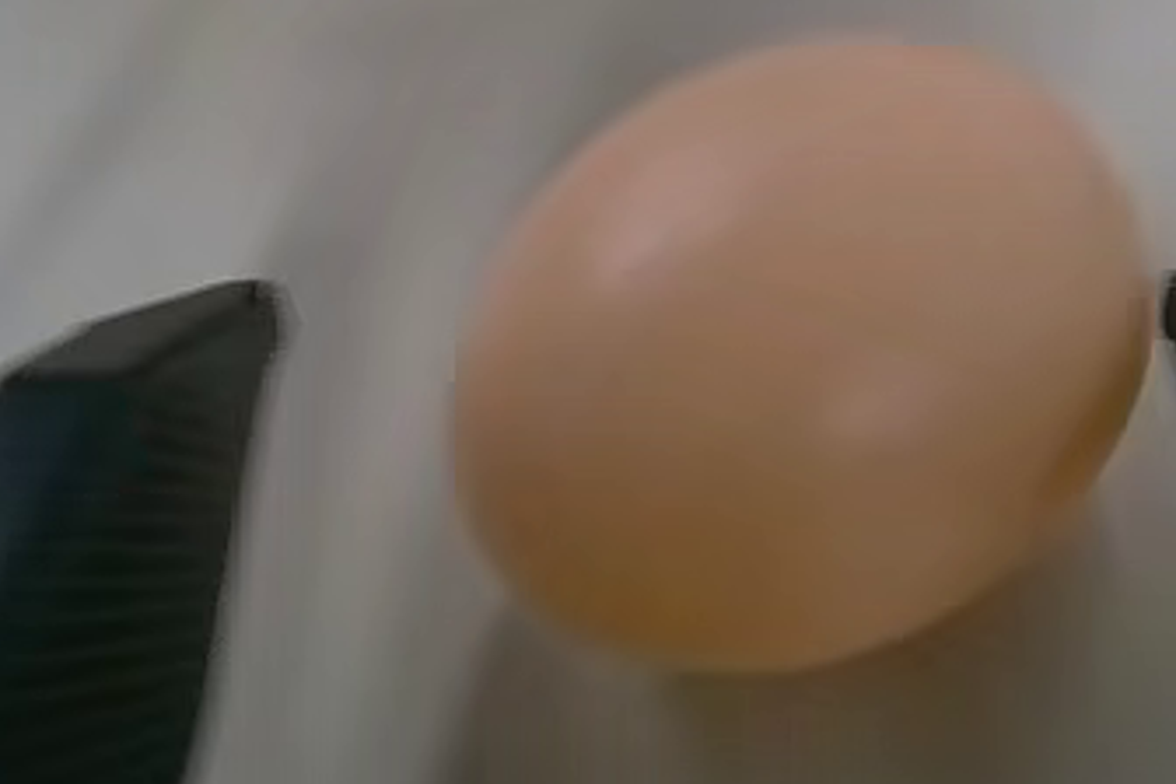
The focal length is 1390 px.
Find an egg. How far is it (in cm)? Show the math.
Pixel: (806, 337)
Endpoints: (666, 93), (930, 622)
Size in the image = √((930 - 666)² + (622 - 93)²) = 591 px
Actual size ≈ 3.7 cm
Distance = focal length · actual size / size in the image = 1390 · 3.7 / 591 = 8.7 cm
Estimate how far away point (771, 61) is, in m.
0.090
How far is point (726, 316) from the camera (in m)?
0.080
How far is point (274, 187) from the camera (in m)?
0.128
